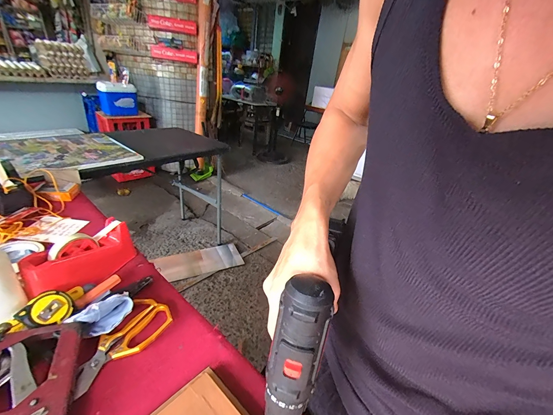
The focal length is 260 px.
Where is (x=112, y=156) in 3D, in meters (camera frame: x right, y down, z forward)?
(-0.749, -0.233, 1.183)

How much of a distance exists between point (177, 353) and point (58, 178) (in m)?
0.745

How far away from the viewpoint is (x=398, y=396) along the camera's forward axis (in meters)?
0.257

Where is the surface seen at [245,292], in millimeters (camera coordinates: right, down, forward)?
(-189, 514, 1572)

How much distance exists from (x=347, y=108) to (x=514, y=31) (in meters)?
0.236

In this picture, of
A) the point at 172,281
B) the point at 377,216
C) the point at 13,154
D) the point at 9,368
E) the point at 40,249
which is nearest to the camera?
the point at 377,216

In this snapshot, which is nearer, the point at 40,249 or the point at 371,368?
the point at 371,368

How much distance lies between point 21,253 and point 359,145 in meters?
0.796

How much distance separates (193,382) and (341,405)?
0.720 feet

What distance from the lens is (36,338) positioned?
0.411 meters

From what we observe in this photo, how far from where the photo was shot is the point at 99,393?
15.30 inches

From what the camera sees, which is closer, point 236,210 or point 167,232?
point 167,232

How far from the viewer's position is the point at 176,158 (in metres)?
1.389

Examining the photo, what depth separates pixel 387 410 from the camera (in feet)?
0.879

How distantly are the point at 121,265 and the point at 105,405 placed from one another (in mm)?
308

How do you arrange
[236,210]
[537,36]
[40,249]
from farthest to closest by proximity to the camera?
[236,210] > [40,249] > [537,36]

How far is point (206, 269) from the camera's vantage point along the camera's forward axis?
1.687 meters

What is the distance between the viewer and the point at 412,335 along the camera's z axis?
0.743 ft

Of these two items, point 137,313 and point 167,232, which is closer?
point 137,313

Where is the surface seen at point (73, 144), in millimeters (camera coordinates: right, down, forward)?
(-1028, -322, 1311)

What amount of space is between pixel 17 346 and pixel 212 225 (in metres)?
1.821

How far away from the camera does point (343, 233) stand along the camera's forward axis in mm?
360

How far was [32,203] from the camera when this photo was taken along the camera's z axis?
0.788m
